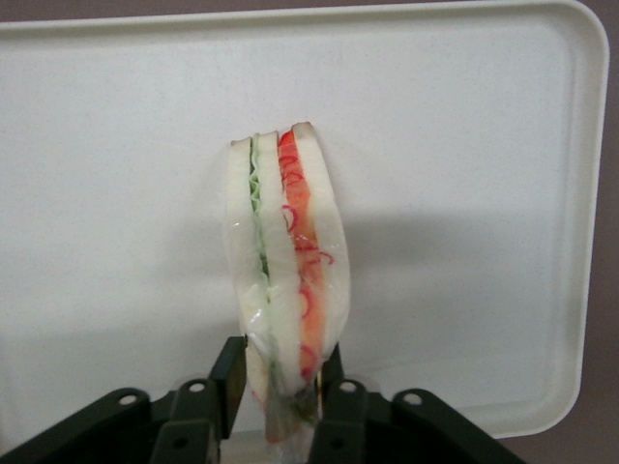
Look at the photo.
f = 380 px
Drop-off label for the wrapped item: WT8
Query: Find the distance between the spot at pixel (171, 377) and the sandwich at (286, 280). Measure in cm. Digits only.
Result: 14.0
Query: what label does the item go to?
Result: WT8
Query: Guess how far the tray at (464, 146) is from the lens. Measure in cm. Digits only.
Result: 22.0
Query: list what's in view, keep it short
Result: wrapped sandwich, tray, black gripper fingers, brownish surface
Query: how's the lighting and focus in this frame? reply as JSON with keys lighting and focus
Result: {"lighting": "soft, with faint shadows", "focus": "slightly soft"}
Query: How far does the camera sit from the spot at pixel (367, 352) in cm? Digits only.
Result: 24.0
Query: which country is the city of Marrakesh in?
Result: Marrakesh is in Morocco.
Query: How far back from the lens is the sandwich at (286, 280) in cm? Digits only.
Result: 14.5
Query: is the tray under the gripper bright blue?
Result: No, the tray is white or off-white.
